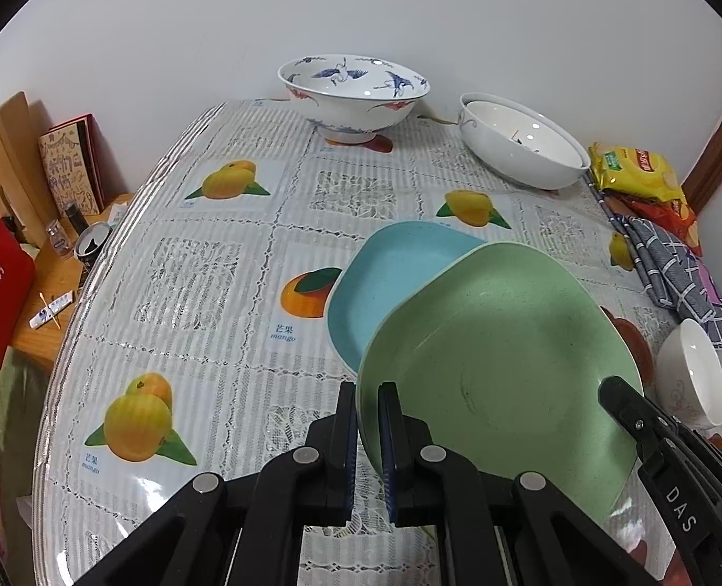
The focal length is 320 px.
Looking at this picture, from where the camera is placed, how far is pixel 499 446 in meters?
0.127

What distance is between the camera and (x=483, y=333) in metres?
0.151

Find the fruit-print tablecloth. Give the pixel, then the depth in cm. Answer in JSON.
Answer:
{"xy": [203, 271], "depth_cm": 23.4}

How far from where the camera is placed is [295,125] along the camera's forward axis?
1.241ft

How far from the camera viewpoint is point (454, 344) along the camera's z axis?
5.81 inches

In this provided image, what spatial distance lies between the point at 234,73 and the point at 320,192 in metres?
0.303

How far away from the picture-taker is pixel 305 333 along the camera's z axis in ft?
0.710

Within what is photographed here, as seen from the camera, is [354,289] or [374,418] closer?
[374,418]

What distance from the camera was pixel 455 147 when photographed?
1.315ft

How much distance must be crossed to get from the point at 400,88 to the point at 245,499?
0.455 m

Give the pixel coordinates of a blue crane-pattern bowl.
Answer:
[352, 92]

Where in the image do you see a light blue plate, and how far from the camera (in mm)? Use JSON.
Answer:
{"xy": [386, 287], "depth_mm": 232}

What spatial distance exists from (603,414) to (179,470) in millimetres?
247

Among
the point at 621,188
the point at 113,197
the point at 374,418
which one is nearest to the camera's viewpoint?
the point at 374,418

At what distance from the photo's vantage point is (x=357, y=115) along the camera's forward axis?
299 mm

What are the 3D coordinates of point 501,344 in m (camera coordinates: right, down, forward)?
(0.070, 0.025, 0.150)

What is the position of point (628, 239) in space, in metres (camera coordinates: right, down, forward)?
(0.375, -0.082, 0.336)

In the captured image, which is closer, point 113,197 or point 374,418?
point 374,418

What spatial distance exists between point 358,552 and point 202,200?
1.028 ft

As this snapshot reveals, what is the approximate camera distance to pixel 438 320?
0.148m
